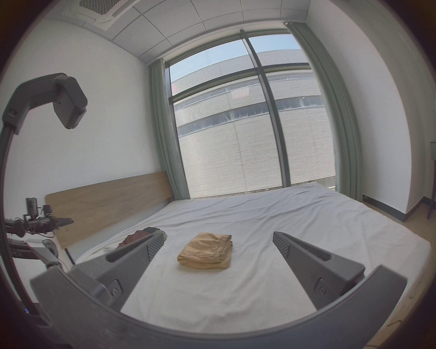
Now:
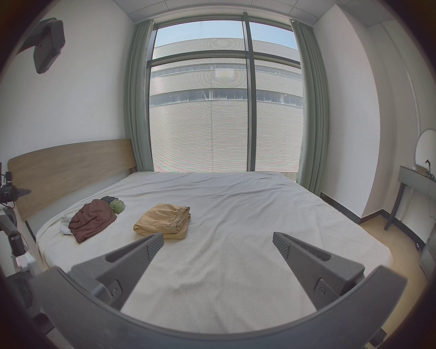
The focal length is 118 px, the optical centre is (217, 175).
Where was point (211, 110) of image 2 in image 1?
[236, 131]
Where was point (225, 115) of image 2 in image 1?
[250, 133]
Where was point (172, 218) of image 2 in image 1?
[215, 247]
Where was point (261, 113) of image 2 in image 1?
[284, 122]
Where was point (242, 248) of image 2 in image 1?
[287, 274]
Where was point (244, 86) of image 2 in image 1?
[262, 100]
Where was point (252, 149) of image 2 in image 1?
[284, 160]
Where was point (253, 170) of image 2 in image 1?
[288, 182]
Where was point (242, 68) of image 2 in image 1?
[256, 83]
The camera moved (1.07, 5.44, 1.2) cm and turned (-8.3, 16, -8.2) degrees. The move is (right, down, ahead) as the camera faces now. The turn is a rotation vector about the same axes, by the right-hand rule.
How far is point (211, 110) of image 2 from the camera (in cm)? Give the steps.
Match in image 1: (236, 131)
Lens distortion: too large to triangulate
Depth ~ 142.4 cm
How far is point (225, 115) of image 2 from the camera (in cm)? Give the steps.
Match in image 1: (250, 133)
Lens distortion: small
Corrected for the turn = (250, 133) rotated by (8.3, -16, 8.2) degrees = (224, 118)
Disparity in y = 118 - 115 = 3 px, too small to triangulate
Depth ~ 144.5 cm
